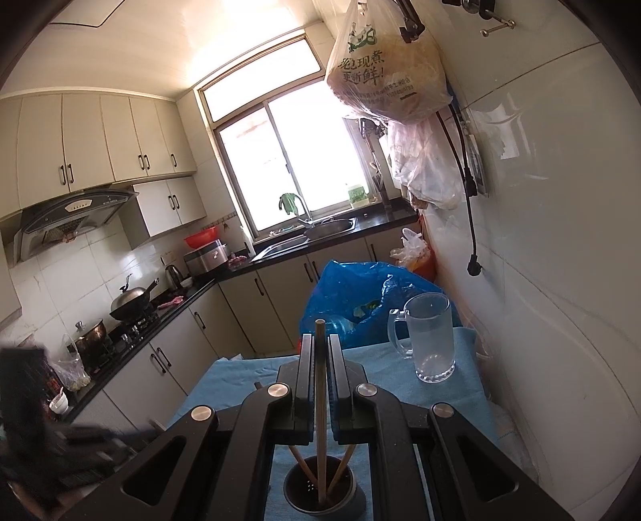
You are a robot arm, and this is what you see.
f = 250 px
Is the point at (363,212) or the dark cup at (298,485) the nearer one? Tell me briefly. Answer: The closer one is the dark cup at (298,485).
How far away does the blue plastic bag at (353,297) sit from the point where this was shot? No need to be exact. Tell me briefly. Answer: The camera is 0.8 meters from the blue plastic bag at (353,297).
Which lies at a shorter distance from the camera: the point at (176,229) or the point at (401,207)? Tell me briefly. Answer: Closer: the point at (401,207)
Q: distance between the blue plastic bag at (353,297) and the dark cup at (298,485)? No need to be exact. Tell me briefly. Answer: It's about 0.7 meters.
